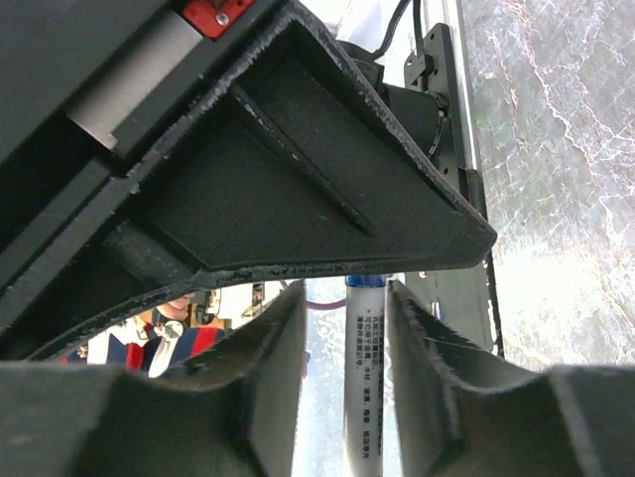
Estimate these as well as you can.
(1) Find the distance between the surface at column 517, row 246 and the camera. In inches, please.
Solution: Approximately 11.5 inches.
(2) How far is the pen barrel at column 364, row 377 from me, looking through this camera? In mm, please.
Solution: Approximately 117 millimeters.
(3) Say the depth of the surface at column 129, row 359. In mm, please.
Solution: Approximately 1005 millimeters.
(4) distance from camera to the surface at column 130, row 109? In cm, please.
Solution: Approximately 8.2 centimeters.
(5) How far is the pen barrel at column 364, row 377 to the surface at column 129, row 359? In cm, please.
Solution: Approximately 101.8 centimeters.
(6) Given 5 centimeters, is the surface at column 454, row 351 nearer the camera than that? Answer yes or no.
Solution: No.
